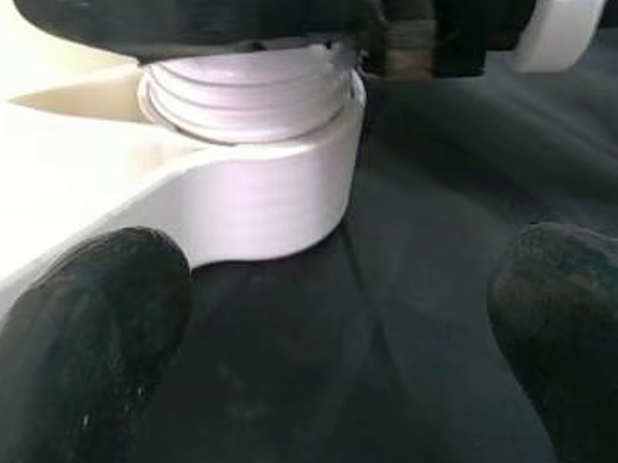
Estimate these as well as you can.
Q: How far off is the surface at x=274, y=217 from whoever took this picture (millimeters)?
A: Estimated at 173 mm.
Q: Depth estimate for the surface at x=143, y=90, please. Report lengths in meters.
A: Around 0.170 m.
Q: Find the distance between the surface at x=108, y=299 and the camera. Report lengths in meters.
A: Approximately 0.076 m.
